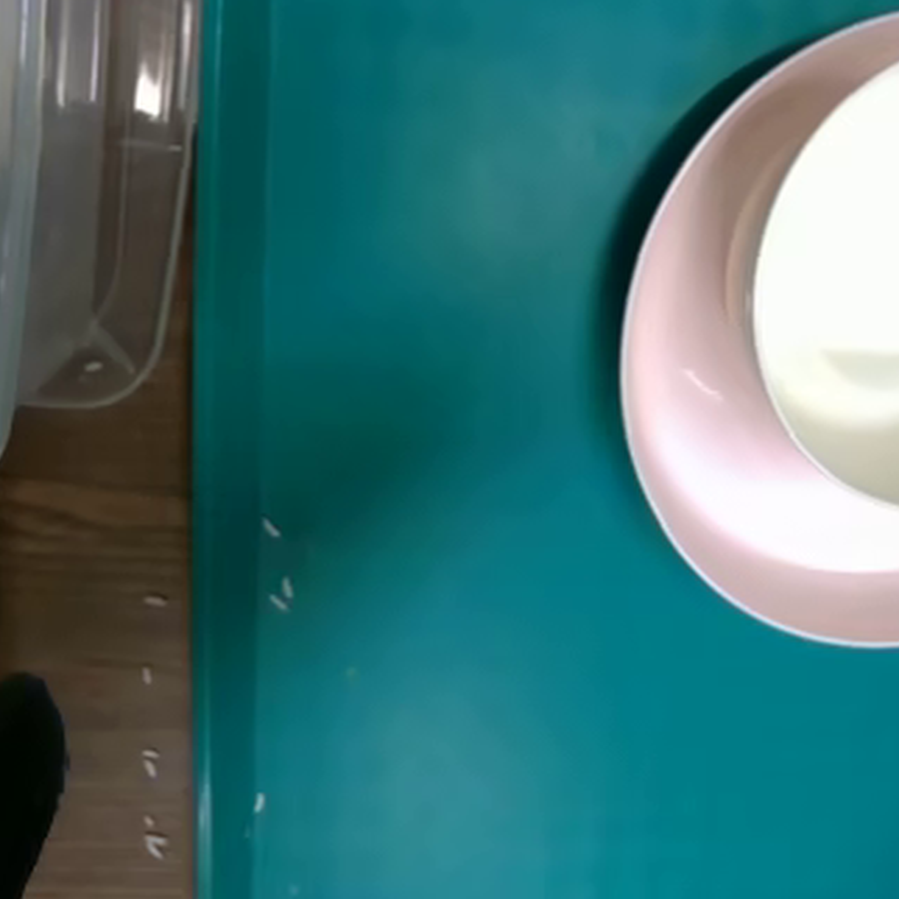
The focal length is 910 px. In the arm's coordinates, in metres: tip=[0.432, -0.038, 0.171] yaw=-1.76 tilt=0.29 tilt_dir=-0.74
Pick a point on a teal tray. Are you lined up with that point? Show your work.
Teal tray: at (436, 319)
Where the gripper would land: (401, 398)
Offset right in the picture: about 0.010 m
Offset up in the picture: about 0.023 m
Picture right, in the arm's axes = (cos(yaw), sin(yaw)) = (cos(-1.76), sin(-1.76)) = (-0.188, -0.982)
Picture up, in the arm's axes = (-sin(yaw), cos(yaw)) = (0.982, -0.188)
Move = offset right * picture right + offset up * picture up = 0.010 * (-0.188, -0.982) + 0.023 * (0.982, -0.188) = (0.021, -0.014) m
Goal = tip + move = (0.432, -0.038) + (0.021, -0.014) = (0.453, -0.052) m
Length of the move = sqrt(0.021^2 + (-0.014)^2) = 0.025 m
Lined up (within 0.02 m)? 0.025 >= 0.02, so no
